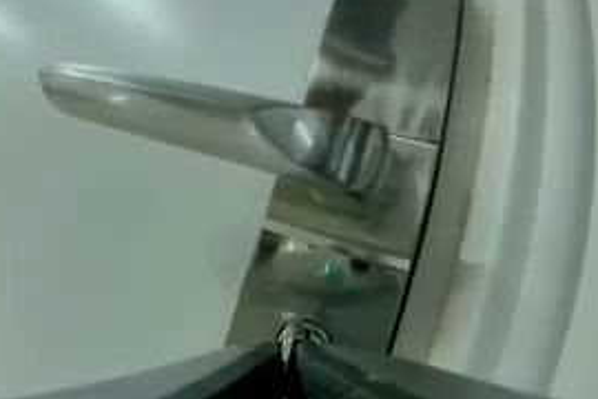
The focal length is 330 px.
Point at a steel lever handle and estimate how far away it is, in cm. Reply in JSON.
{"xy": [178, 109], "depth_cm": 9.7}
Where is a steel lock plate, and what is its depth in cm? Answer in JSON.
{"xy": [375, 176], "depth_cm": 9.2}
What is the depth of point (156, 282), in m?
0.16
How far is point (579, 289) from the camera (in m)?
0.09
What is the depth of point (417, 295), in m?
0.13
